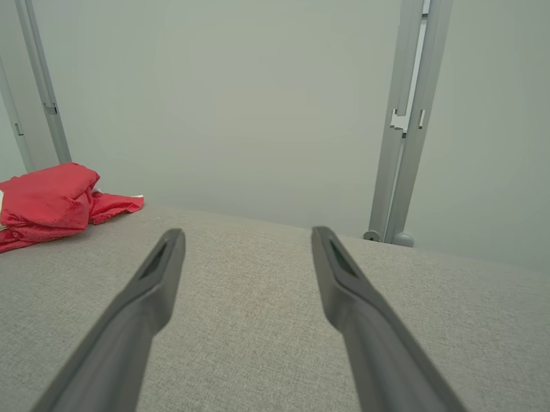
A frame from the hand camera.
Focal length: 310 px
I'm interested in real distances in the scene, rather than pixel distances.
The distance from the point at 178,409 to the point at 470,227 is 65.2cm.
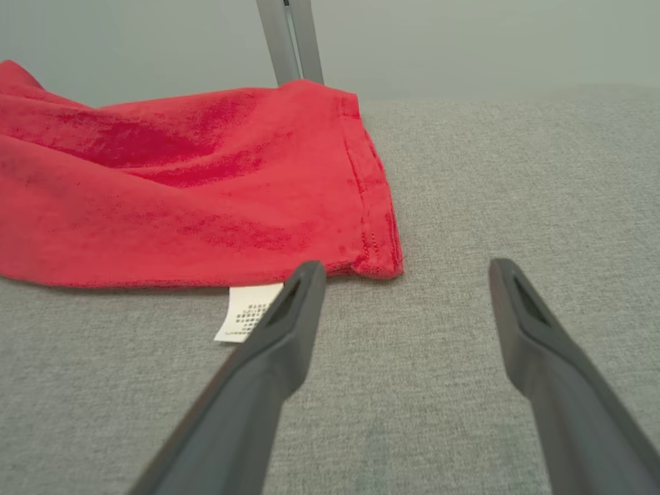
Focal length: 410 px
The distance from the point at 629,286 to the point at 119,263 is 24.9cm.
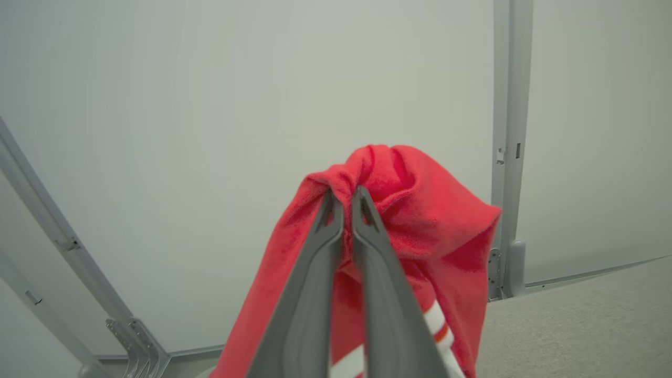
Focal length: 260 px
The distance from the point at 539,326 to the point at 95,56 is 81.6cm.
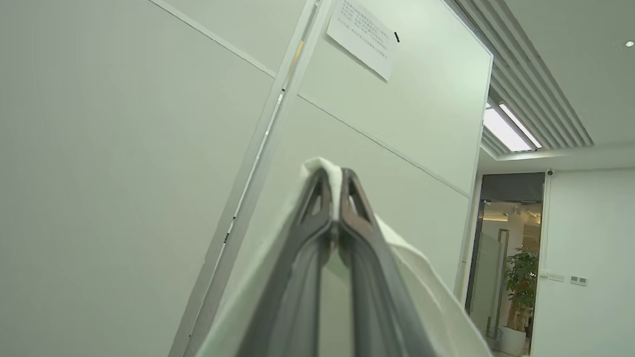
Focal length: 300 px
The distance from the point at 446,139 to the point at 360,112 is 38.9cm.
